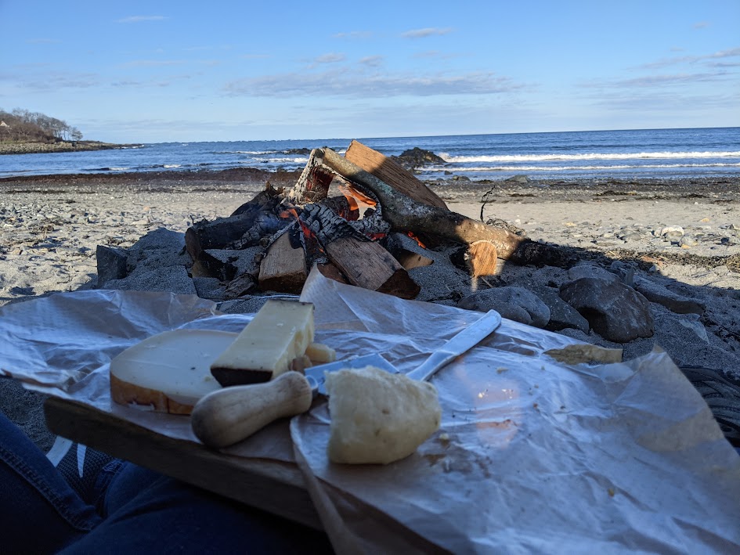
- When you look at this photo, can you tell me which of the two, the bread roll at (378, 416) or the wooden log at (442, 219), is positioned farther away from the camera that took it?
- the wooden log
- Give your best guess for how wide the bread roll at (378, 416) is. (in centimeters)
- Best guess: 6.4cm.
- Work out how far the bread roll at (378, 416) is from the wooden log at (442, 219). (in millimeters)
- I get 921mm.
